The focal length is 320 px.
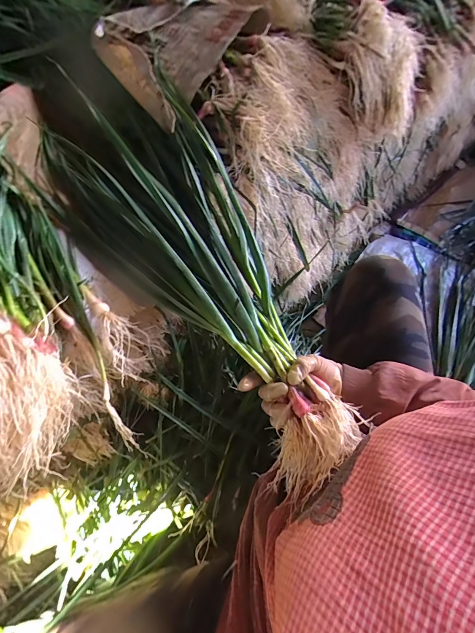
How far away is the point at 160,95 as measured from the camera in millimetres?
509

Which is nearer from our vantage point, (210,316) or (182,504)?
(210,316)

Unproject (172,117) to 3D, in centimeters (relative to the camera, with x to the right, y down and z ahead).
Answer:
(-10.3, -31.7, 50.0)

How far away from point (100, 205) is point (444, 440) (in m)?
0.495

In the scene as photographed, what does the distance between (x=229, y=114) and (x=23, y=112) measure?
317 millimetres

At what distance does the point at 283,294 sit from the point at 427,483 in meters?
0.609

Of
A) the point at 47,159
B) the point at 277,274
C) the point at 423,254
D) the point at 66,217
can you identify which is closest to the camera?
the point at 66,217

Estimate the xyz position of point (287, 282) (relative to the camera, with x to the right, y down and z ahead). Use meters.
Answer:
(0.119, -0.081, 0.754)

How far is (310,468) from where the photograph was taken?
1.233ft

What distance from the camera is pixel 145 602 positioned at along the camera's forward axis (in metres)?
0.369

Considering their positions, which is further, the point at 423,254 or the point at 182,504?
the point at 423,254

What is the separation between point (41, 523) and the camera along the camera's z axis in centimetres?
48.2

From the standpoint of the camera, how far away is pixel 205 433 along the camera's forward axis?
0.574 meters

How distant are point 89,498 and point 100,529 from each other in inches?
2.13

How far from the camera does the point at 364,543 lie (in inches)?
8.74

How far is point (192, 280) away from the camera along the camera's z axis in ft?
1.289

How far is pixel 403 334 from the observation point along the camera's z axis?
0.459 meters

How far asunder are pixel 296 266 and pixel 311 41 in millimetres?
416

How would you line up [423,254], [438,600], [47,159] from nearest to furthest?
[438,600], [47,159], [423,254]

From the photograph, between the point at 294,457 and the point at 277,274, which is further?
the point at 277,274

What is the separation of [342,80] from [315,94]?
0.065 meters

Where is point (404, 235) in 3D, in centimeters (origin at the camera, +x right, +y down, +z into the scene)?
(58.2, -28.4, 109.4)

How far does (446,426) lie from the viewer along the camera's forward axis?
0.255 m
